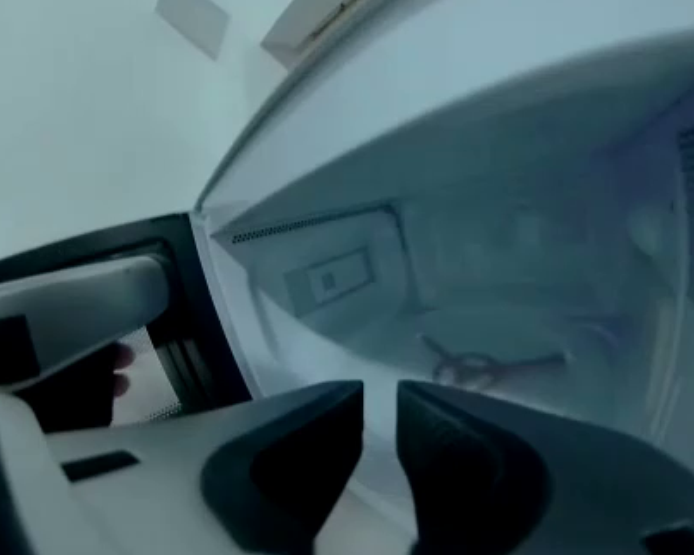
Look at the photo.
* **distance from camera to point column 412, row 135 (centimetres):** 6
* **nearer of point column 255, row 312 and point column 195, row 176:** point column 255, row 312
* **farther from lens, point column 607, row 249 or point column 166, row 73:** point column 166, row 73
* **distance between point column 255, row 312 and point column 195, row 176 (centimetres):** 46
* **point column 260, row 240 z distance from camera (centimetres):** 24
